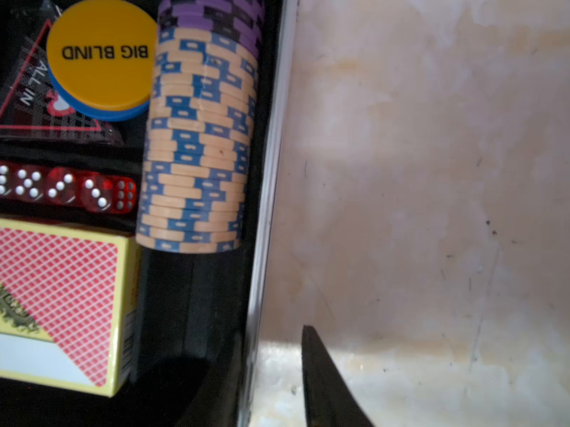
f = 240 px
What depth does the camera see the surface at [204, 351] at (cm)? 11.5
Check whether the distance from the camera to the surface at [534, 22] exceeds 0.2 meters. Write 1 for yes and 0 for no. 0
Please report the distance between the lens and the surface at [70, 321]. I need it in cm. 9.5
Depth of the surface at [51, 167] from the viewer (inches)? 4.1
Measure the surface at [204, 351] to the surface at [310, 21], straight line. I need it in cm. 16.0
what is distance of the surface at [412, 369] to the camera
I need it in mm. 122
